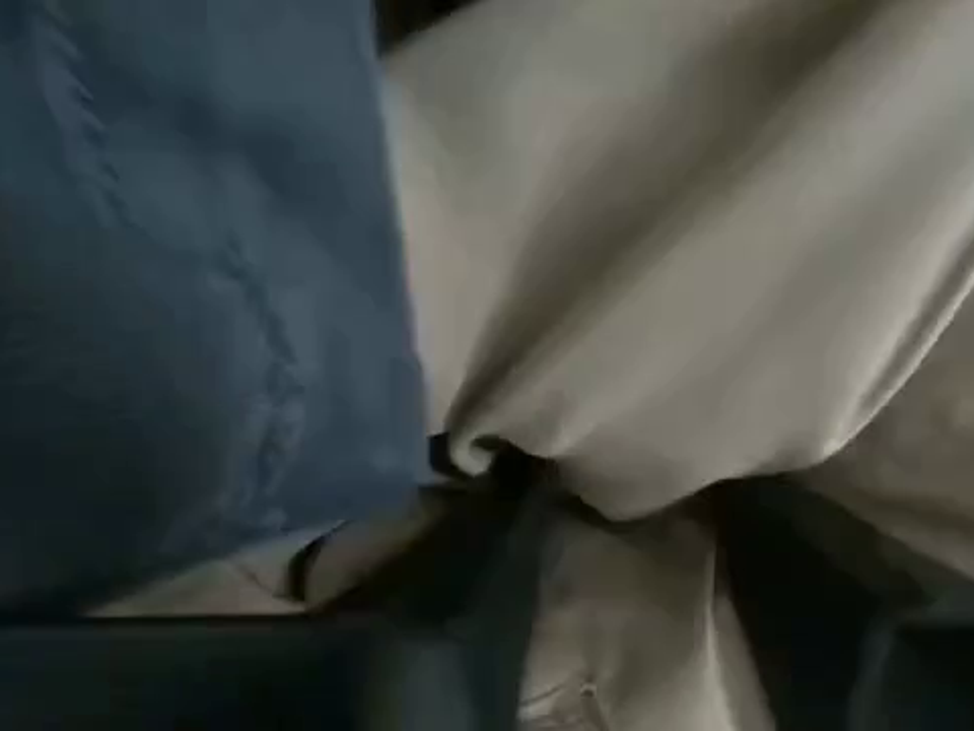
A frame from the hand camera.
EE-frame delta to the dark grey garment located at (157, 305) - 0.063 meters to the left, 0.034 meters up, 0.015 meters back.
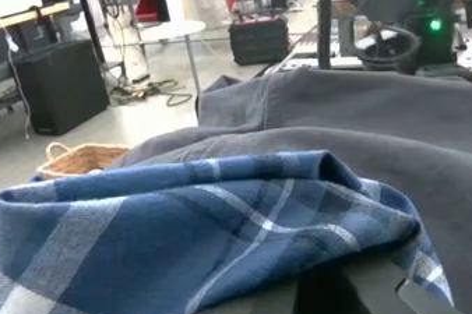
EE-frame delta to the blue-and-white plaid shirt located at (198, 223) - 0.024 meters to the left, 0.015 meters up, 0.020 meters back.
